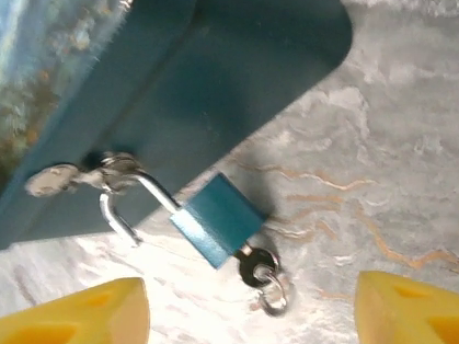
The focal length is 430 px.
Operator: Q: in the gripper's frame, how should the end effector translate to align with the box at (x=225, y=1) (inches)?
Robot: Translate 0.2in to the left and 2.3in up.
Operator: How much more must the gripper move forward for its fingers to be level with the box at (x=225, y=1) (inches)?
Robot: Something like 1.1in.
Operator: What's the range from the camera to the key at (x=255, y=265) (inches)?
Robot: Roughly 5.9in from the viewpoint.
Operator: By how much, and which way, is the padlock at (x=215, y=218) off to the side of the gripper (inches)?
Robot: Roughly 0.5in to the left for the padlock at (x=215, y=218).
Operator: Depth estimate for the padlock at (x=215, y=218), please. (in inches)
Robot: Looks like 5.6in.
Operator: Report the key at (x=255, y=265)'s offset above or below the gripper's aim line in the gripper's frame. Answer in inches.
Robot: The TCP, moving up or down in the gripper's own frame to center on the key at (x=255, y=265), needs to go 1.4in down.
